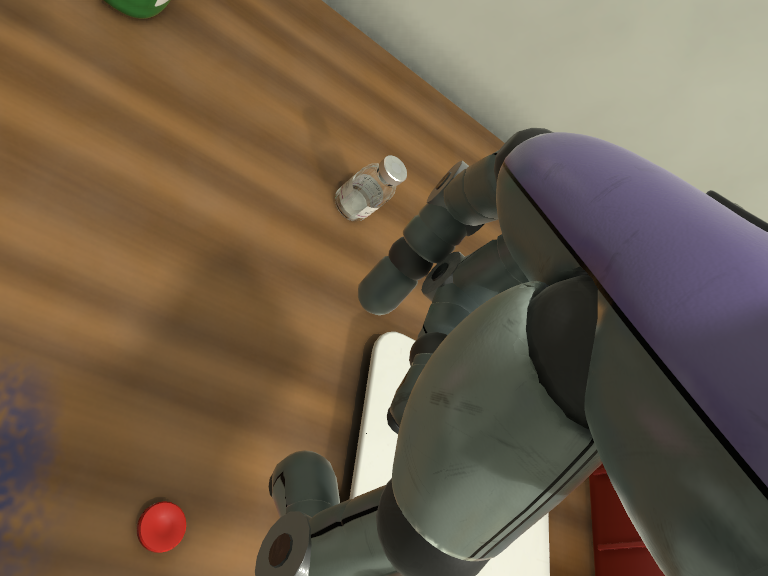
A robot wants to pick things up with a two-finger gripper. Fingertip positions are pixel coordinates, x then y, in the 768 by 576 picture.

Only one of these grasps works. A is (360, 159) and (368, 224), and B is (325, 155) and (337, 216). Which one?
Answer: A

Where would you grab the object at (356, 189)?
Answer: [[344, 163], [388, 219]]

